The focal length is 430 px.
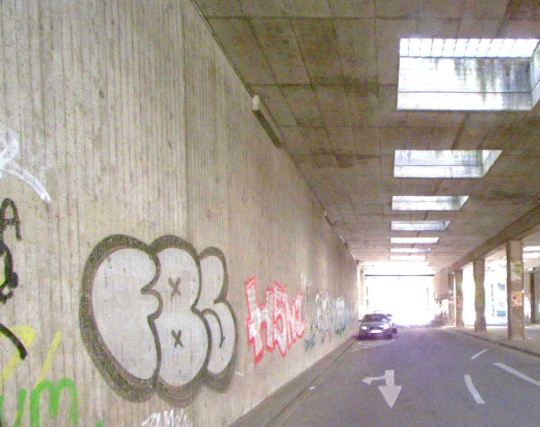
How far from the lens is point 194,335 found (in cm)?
491

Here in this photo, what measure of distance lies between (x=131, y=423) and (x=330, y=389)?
579 cm

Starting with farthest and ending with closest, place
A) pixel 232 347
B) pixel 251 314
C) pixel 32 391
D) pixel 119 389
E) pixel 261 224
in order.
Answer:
pixel 261 224
pixel 251 314
pixel 232 347
pixel 119 389
pixel 32 391

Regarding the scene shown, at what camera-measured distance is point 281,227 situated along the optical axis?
30.0 ft

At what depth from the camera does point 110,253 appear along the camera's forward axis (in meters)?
3.80

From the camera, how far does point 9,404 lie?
2740 millimetres

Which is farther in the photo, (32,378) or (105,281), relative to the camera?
(105,281)

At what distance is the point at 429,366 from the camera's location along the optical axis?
10.9 metres

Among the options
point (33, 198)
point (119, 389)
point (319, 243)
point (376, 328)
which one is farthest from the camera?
point (376, 328)

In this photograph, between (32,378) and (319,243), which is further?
(319,243)

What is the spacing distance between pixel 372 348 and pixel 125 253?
14984mm

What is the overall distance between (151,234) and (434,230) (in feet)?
50.9

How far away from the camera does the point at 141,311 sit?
406cm

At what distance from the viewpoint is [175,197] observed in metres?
4.87

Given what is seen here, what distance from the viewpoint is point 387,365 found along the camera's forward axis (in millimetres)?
11593

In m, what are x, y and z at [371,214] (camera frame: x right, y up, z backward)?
(3.48, 0.04, -14.80)

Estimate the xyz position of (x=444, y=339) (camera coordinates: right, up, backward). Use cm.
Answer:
(846, -593, -1931)

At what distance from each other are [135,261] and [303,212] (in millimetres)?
7775

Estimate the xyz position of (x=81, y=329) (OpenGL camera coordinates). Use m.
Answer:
(-1.26, -0.83, -3.37)

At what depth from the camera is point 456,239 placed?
19.1 metres

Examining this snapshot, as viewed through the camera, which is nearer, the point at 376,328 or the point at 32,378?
the point at 32,378

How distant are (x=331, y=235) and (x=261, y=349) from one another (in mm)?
9886

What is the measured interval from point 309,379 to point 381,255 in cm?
1737
